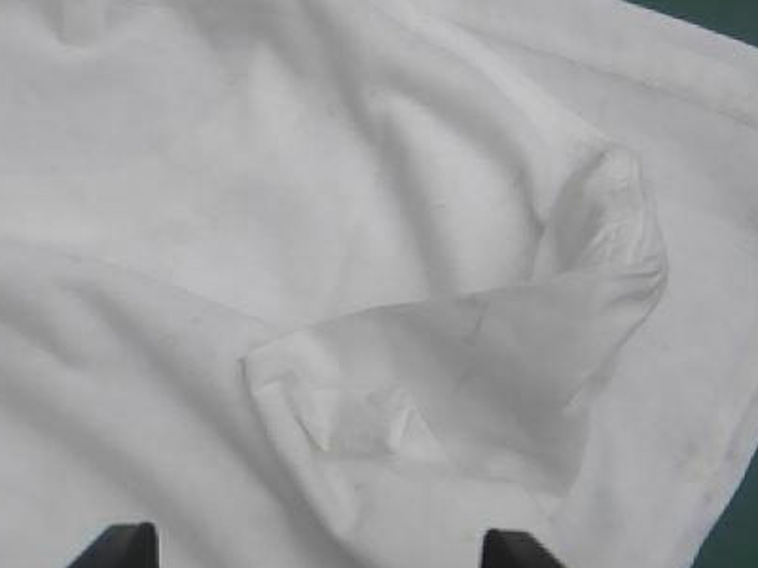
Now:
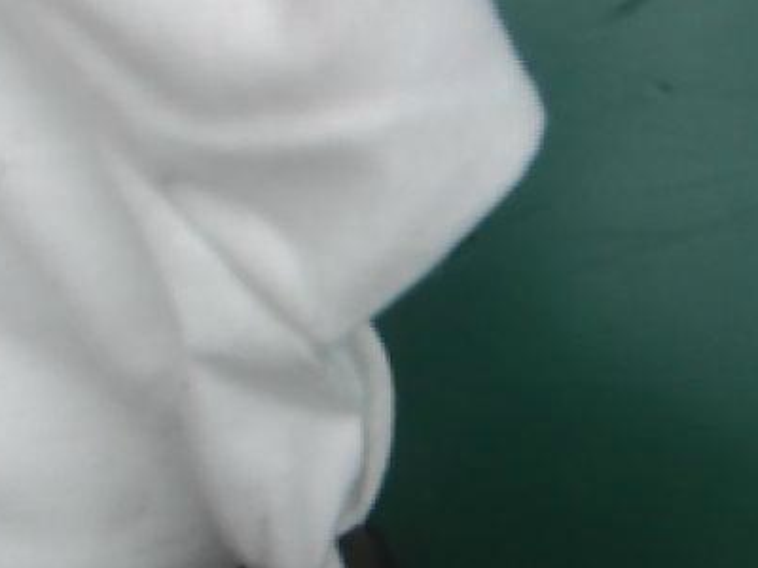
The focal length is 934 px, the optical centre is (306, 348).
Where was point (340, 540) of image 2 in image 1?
on the gripper
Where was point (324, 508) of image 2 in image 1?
out of view
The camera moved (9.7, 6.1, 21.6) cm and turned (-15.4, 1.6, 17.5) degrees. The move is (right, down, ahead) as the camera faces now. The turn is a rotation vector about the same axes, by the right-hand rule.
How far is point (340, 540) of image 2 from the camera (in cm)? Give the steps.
In image 1: it moves with the camera, so can't triangulate
Estimated depth ~ 11.1 cm
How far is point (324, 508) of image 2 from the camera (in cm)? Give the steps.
In image 1: out of view, so can't triangulate
Estimated depth ~ 10.8 cm
